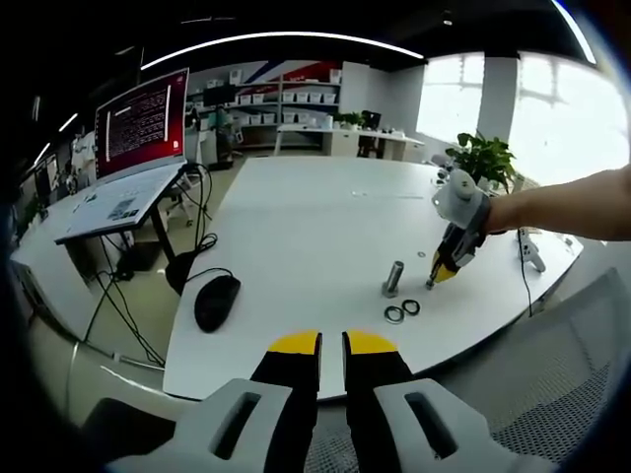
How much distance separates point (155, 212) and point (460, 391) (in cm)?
89.8

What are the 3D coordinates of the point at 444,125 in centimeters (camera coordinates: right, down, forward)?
(213.7, -210.5, 301.0)

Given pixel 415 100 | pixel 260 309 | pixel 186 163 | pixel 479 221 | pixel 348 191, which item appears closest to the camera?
pixel 479 221

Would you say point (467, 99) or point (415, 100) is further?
point (415, 100)

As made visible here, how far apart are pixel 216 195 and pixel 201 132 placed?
1680 millimetres

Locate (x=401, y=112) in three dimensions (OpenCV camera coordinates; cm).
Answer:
(186.9, -323.7, 439.6)

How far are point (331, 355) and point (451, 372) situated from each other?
19.2 cm

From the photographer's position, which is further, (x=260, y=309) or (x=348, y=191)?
(x=348, y=191)

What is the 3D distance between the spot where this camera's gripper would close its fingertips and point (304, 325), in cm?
19.4

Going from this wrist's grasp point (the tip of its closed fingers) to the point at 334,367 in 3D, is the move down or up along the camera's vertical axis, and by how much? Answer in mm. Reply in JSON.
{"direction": "down", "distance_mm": 122}

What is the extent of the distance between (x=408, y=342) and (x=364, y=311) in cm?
9.0

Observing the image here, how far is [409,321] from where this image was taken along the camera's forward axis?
0.31 m

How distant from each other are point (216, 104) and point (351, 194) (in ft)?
13.02

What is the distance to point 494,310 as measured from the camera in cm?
31.6

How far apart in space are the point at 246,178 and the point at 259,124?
4940mm

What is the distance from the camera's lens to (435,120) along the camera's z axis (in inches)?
127.10

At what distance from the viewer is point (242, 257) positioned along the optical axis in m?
0.41

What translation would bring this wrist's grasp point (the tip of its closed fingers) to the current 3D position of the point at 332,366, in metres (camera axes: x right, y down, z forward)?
(0.008, 0.121, 0.121)

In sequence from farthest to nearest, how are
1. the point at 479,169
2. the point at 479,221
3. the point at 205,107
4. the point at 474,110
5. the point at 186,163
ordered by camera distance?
1. the point at 205,107
2. the point at 474,110
3. the point at 479,169
4. the point at 186,163
5. the point at 479,221

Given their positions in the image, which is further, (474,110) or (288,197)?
(474,110)

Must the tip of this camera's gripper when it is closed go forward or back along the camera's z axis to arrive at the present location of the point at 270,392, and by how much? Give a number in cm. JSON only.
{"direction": "back", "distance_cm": 7.0}

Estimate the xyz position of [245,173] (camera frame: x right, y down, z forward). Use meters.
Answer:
(-0.379, -0.296, 0.858)

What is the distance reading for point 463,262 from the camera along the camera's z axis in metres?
0.29

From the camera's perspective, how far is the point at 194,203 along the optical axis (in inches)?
83.90

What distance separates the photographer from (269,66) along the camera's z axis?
160.35 inches

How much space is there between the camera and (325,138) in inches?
140.54

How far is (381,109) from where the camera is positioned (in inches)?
196.64
